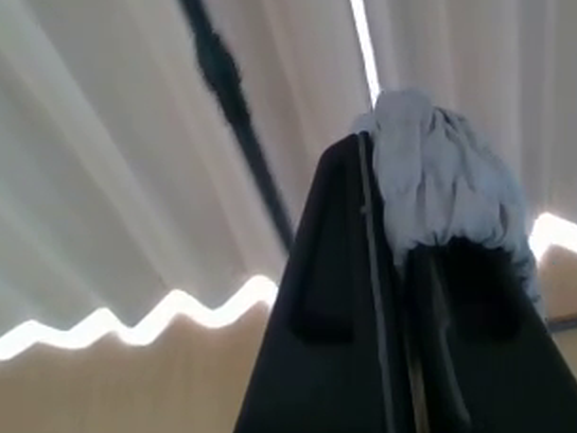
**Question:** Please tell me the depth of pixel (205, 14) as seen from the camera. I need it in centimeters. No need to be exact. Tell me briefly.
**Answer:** Pixel (205, 14) has a depth from the camera of 50 cm.

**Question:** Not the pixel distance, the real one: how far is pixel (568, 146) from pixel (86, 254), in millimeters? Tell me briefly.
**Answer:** The 3D distance between pixel (568, 146) and pixel (86, 254) comes to 891 mm.

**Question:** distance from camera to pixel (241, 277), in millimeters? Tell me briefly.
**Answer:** From the viewpoint of this photo, pixel (241, 277) is 1320 mm away.

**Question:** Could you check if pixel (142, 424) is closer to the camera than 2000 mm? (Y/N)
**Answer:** Y

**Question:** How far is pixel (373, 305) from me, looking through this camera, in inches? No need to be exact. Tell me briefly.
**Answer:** In camera coordinates, pixel (373, 305) has a depth of 3 in.

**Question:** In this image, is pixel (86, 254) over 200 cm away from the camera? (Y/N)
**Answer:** N

